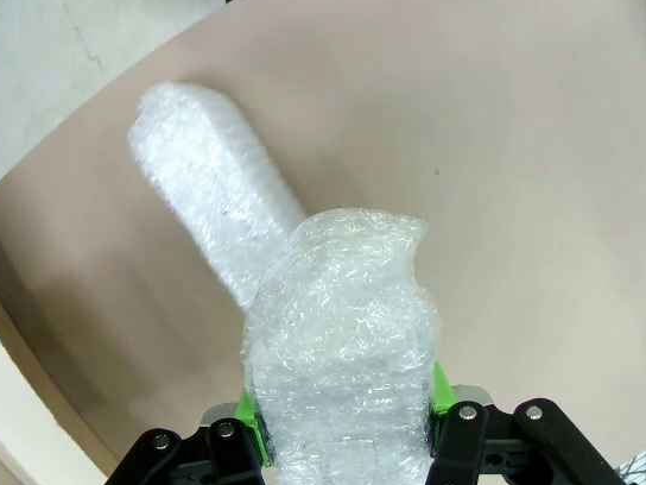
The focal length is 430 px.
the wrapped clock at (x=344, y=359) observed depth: 104 mm
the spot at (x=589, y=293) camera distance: 316 mm
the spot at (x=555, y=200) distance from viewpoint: 297 mm
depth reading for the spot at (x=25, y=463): 287 mm
